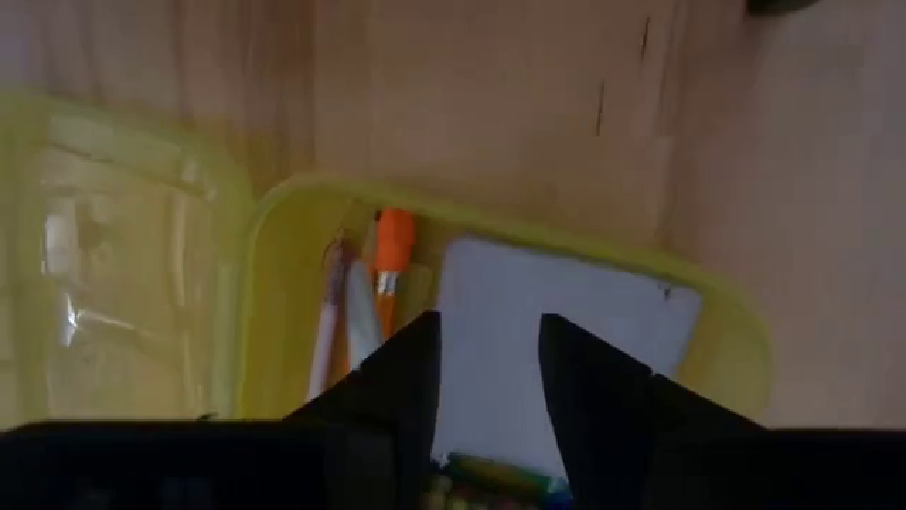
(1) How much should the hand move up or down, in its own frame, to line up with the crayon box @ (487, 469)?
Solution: 7.2 centimeters down.
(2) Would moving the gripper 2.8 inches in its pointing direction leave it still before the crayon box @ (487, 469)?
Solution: No.
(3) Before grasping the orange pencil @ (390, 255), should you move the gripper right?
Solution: No.
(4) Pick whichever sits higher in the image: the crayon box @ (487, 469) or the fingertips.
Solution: The fingertips.
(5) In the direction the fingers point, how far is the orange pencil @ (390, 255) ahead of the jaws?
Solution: 4.6 centimeters.
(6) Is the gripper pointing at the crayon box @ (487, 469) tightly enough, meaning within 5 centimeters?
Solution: No.
